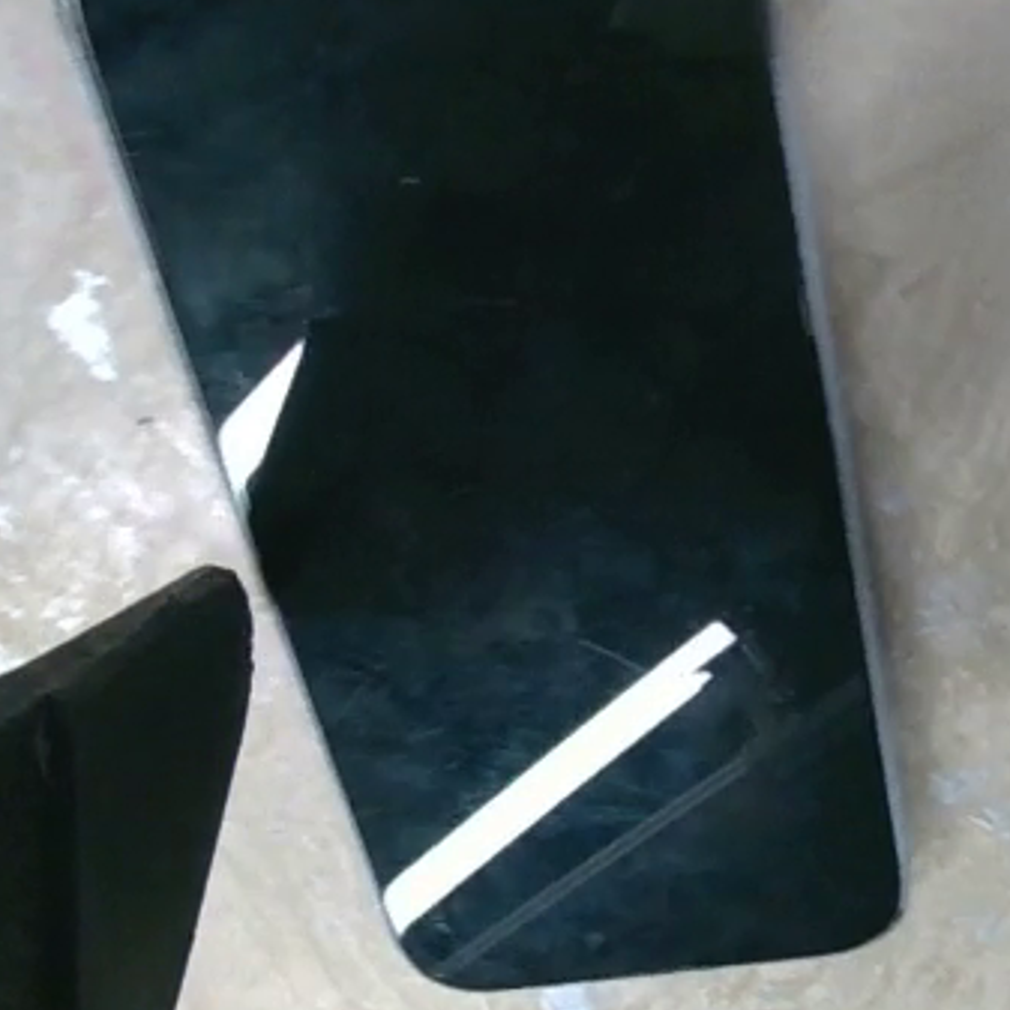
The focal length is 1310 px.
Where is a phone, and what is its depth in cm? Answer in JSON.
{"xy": [418, 1], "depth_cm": 12.8}
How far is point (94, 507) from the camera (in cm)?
16.4
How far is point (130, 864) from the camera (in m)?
0.114
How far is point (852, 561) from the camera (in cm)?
15.1
